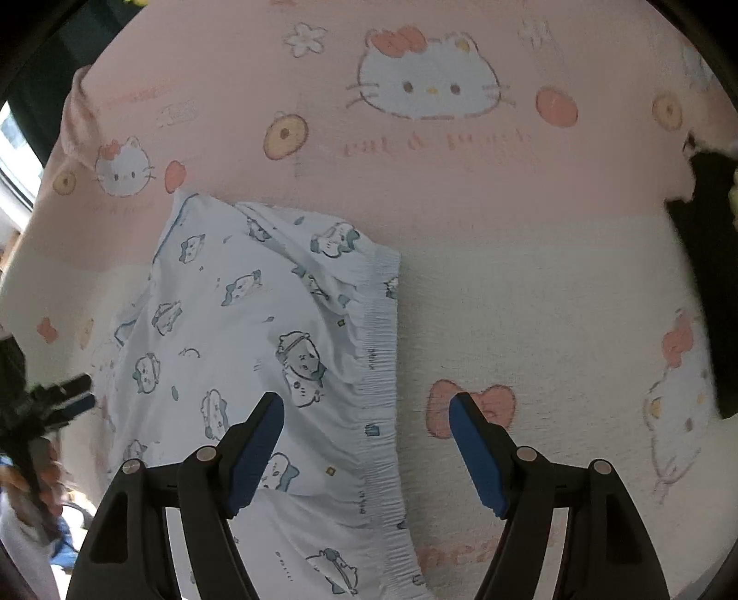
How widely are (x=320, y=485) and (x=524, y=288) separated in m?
0.189

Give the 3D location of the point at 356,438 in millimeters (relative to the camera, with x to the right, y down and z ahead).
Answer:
(-8, 78, 163)

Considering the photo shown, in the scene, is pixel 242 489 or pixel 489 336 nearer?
pixel 242 489

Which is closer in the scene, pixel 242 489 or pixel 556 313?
pixel 242 489

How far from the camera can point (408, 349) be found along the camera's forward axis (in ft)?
0.628

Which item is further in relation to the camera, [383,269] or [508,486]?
[383,269]

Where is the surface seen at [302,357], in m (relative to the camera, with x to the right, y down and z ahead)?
(-0.043, 0.031, 0.182)

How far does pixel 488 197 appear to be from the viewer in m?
0.219

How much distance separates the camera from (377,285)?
19.3cm

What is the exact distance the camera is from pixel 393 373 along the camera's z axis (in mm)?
175

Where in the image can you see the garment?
(258,333)

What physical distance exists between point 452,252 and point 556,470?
17.5cm

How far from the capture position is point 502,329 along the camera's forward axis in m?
0.176

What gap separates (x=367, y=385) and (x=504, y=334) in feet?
0.317

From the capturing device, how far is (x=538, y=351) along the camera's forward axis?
16.2cm

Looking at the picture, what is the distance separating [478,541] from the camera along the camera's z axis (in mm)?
124

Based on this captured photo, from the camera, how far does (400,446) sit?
16.7 cm
